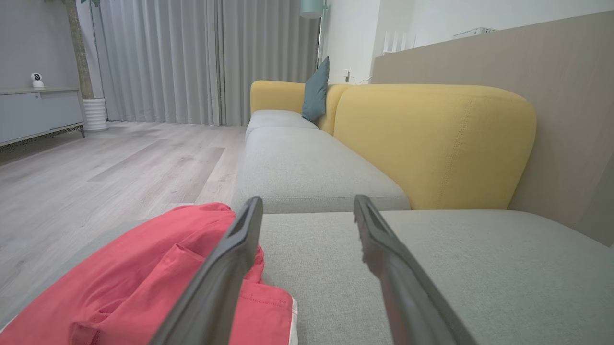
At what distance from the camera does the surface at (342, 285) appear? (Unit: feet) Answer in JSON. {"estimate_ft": 1.0}
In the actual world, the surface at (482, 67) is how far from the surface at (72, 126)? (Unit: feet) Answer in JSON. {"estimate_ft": 10.5}
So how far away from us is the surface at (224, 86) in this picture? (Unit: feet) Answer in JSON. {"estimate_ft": 11.1}
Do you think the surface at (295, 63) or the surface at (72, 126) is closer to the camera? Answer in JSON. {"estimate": "surface at (72, 126)"}
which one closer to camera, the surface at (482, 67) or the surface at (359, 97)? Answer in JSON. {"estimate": "surface at (482, 67)"}
